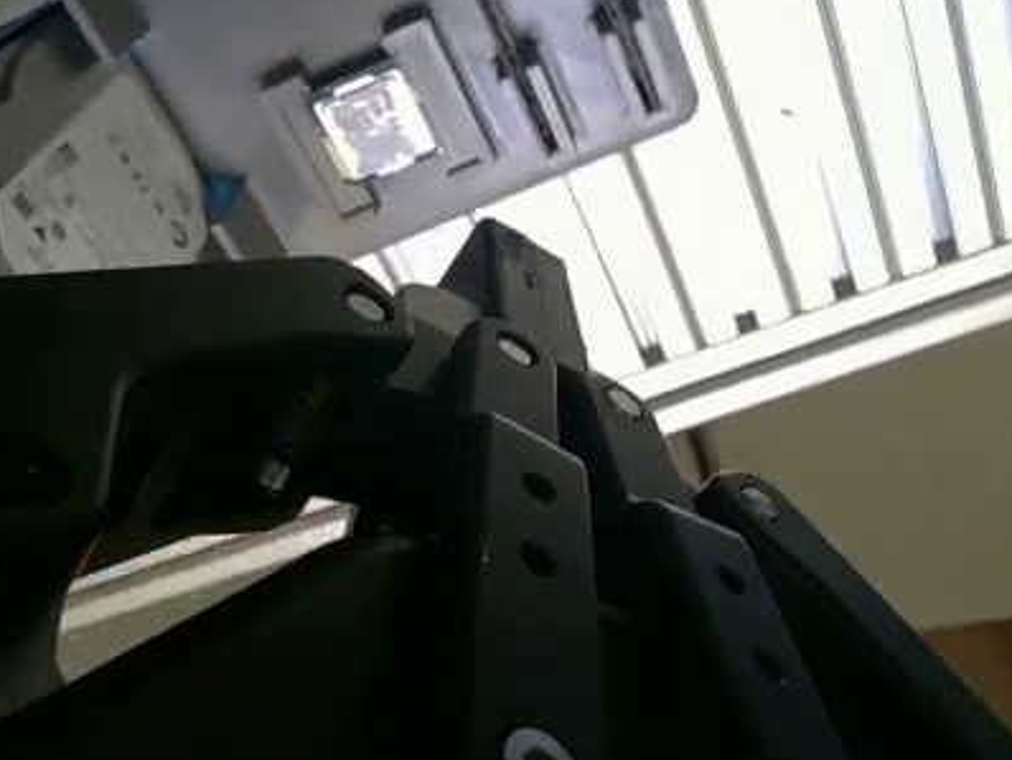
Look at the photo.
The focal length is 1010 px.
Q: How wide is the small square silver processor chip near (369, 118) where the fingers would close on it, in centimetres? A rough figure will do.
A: About 4 cm
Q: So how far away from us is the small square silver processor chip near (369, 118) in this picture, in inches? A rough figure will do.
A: About 13 in
